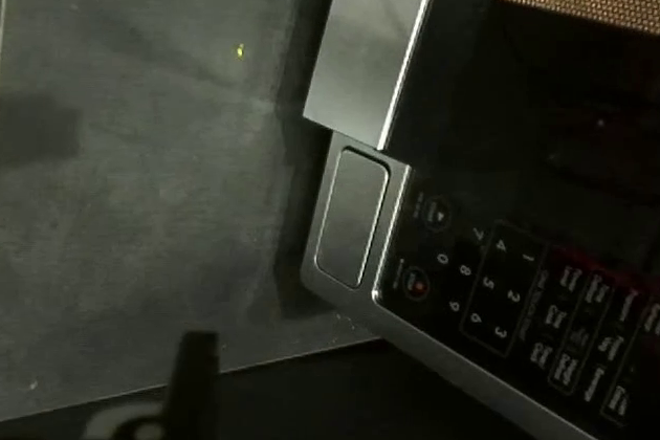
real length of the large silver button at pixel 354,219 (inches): 2.6
